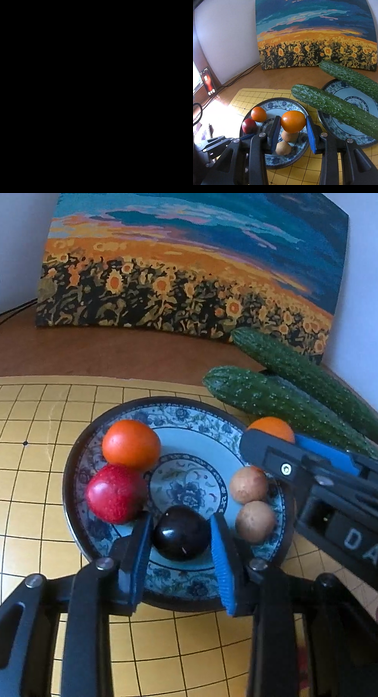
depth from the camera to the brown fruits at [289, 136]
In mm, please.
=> It's roughly 121 millimeters from the lens.
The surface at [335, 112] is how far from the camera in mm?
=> It's 108 millimeters away.
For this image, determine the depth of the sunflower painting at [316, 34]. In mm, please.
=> Approximately 239 millimeters.
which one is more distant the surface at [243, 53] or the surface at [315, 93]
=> The surface at [243, 53] is the more distant one.
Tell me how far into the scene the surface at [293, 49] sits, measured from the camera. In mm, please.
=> 294 millimeters.
